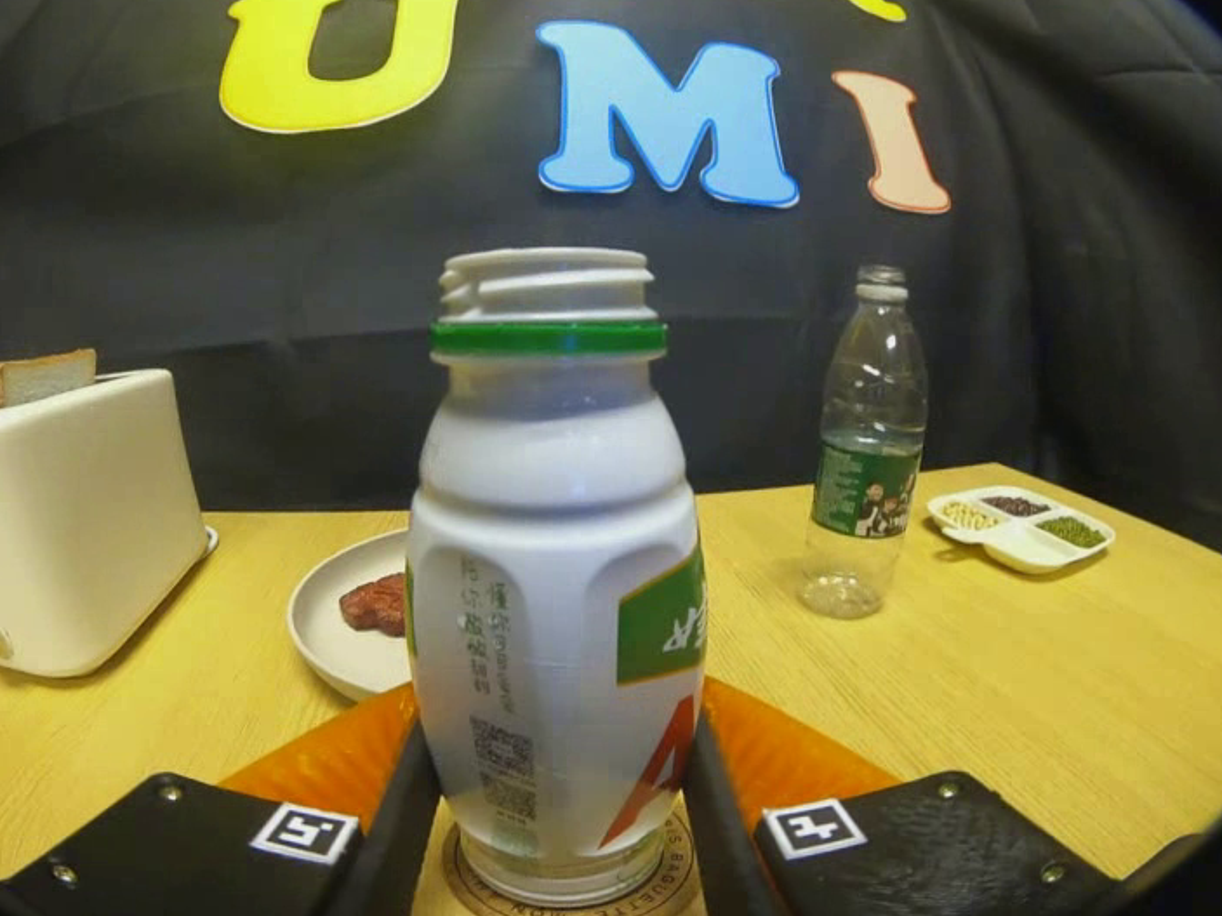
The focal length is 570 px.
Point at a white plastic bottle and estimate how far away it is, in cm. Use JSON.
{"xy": [557, 574], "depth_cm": 7.8}
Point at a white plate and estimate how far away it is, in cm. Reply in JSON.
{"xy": [355, 656], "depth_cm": 25.4}
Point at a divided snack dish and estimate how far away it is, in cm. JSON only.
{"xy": [996, 517], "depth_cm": 37.1}
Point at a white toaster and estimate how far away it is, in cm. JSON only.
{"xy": [92, 525], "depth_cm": 21.9}
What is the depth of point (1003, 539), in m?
0.329
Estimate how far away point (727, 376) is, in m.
0.631
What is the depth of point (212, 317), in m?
0.466
